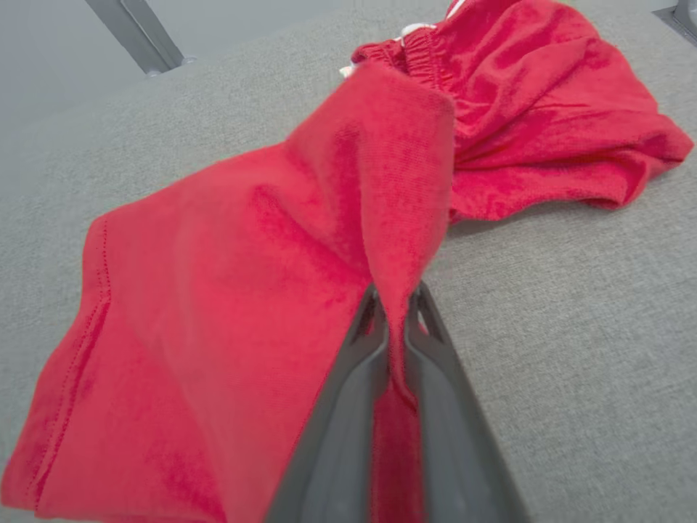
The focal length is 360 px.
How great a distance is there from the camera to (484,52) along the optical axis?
201 millimetres

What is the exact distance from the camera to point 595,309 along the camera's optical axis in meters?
0.161

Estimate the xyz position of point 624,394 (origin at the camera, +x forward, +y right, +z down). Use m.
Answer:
(0.145, 0.120, 0.059)

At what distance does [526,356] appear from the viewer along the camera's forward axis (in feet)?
0.524

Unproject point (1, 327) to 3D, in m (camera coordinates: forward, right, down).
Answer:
(0.239, -0.222, 0.042)

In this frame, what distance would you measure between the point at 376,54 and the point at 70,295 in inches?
9.55

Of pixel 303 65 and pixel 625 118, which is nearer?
pixel 625 118

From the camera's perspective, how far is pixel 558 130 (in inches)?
6.74

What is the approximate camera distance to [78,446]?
0.550 feet

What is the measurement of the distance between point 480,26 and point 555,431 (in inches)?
8.88

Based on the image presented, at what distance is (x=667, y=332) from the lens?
0.150 m

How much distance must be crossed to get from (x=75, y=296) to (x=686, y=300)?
339 mm

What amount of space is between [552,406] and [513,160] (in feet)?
0.400

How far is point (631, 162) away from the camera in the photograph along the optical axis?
0.166 m

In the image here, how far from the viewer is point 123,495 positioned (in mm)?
155

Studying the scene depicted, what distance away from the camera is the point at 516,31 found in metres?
0.202

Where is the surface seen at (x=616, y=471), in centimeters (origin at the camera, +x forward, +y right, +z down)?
(13.5, 11.0, 8.7)

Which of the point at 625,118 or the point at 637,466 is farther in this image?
the point at 625,118

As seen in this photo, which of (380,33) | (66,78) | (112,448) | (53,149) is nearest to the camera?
(112,448)

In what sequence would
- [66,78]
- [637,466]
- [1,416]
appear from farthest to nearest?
[66,78] → [1,416] → [637,466]

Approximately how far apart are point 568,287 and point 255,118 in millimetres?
240

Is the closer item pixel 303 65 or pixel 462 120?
pixel 462 120

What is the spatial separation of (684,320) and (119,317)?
27.5 cm
